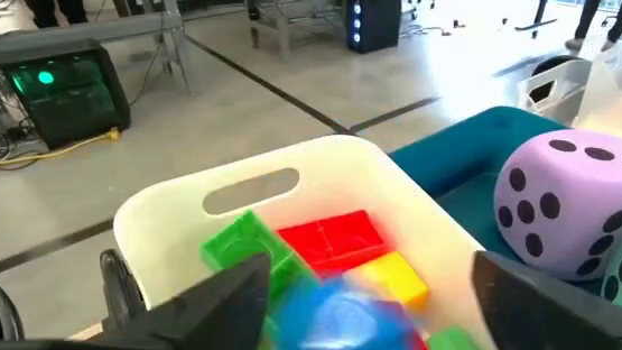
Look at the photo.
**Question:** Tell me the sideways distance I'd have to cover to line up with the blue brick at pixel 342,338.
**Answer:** 0.011 m to the left

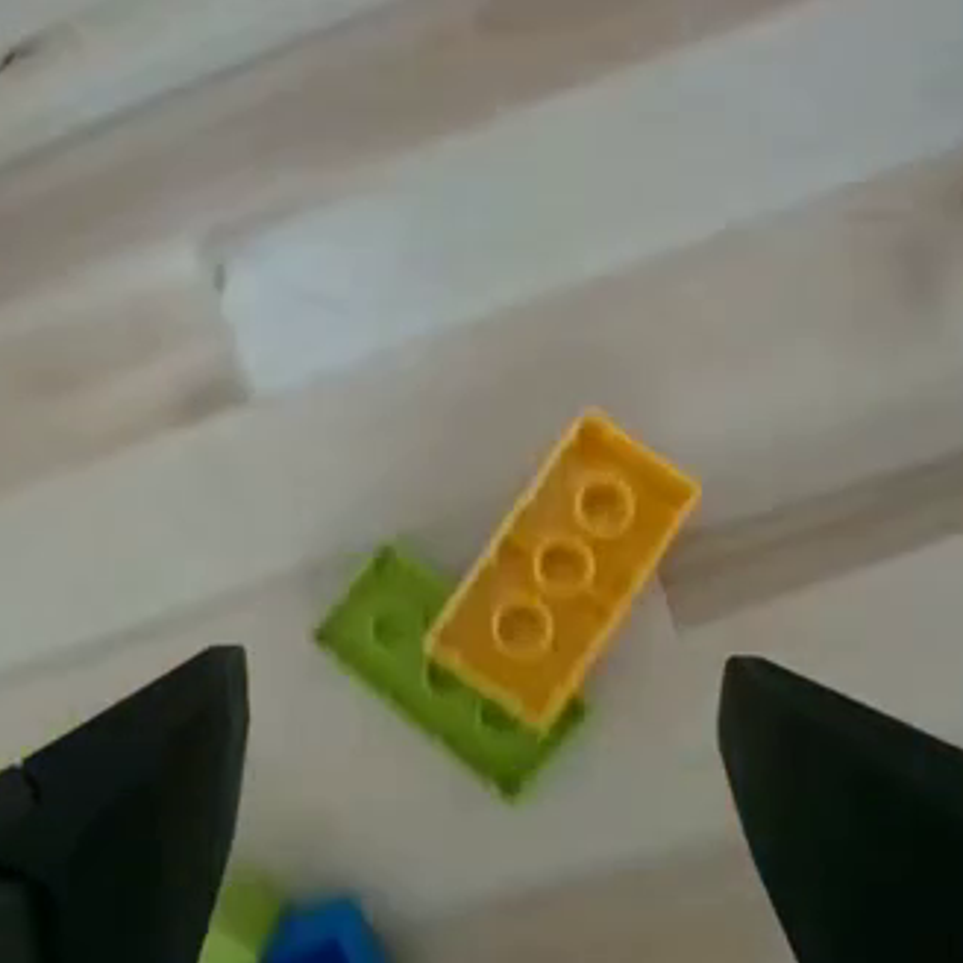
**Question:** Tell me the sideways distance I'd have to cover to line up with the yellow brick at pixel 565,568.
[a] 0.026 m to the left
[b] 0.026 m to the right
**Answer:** b

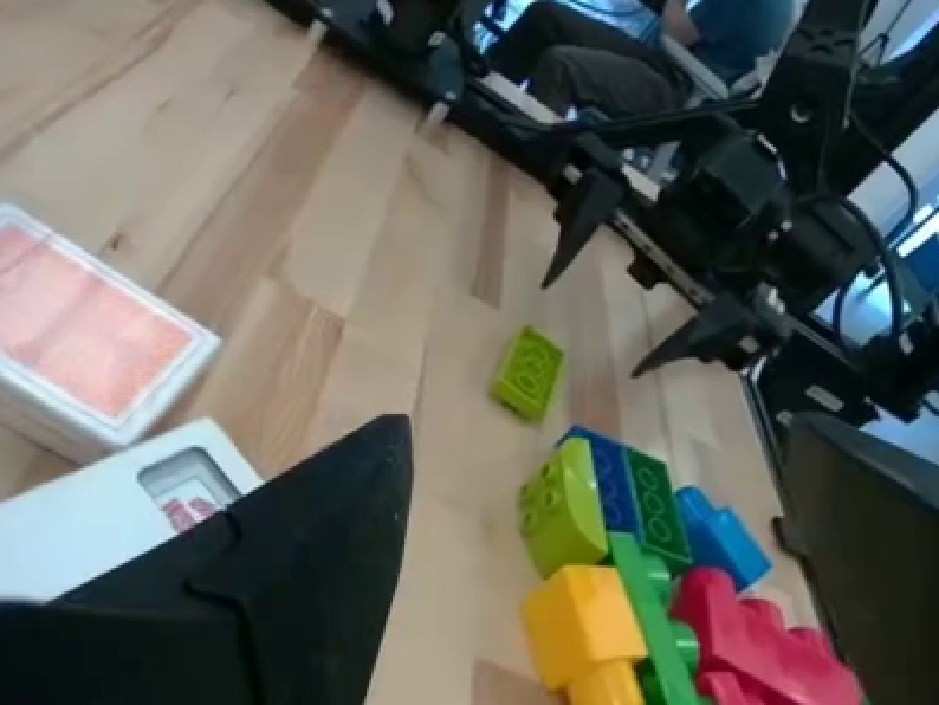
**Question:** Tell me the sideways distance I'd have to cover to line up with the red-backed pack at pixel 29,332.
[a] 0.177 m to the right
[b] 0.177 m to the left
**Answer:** b

